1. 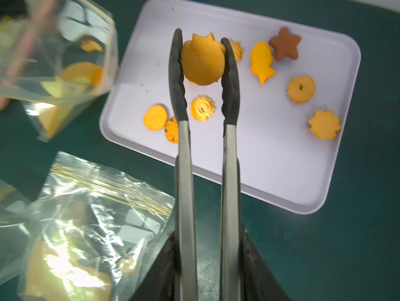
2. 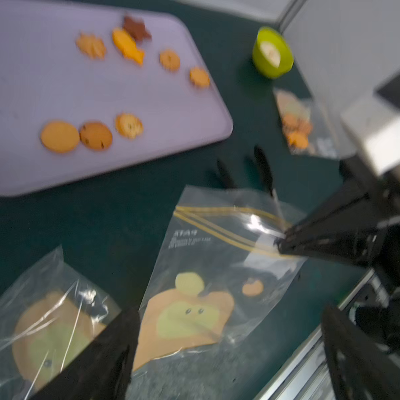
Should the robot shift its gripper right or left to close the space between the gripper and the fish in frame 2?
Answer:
left
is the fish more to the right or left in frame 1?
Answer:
right
